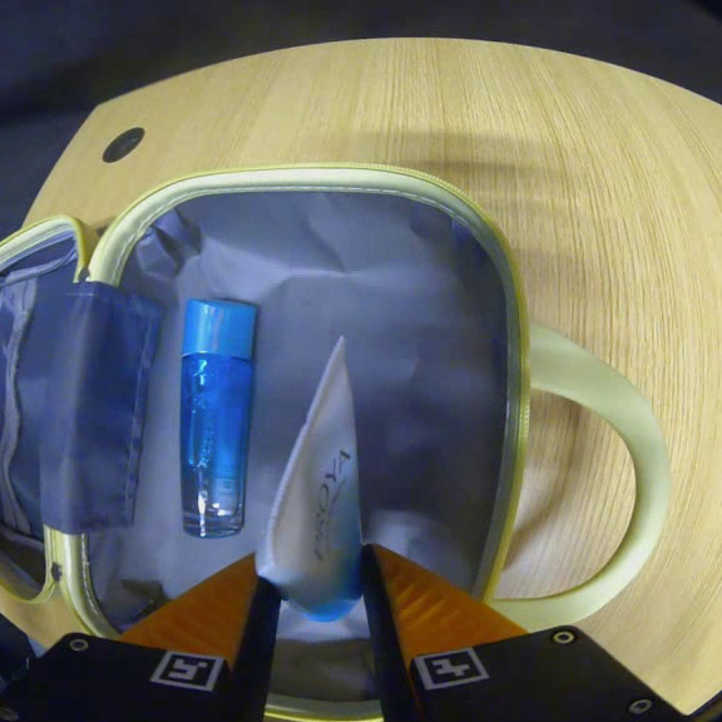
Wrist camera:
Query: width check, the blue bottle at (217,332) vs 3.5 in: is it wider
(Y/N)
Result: N
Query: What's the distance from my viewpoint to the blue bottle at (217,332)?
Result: From where the picture was taken, the blue bottle at (217,332) is about 0.209 m away.
